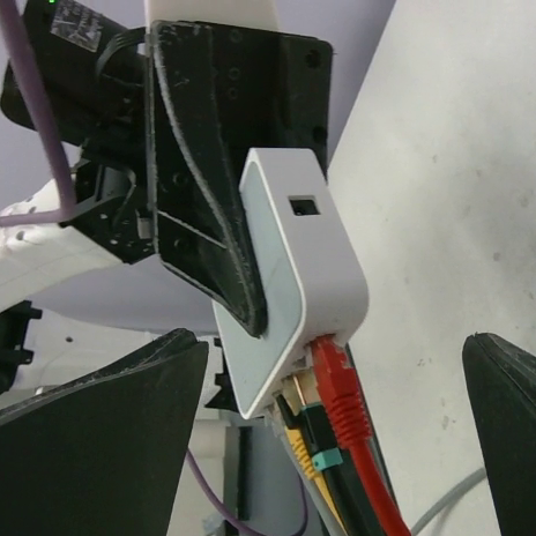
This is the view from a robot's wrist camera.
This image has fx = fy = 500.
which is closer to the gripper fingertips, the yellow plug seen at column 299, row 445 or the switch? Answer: the switch
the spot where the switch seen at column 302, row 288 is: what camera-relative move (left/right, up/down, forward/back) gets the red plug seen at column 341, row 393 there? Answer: left 1.2cm, up 3.2cm, back 0.3cm
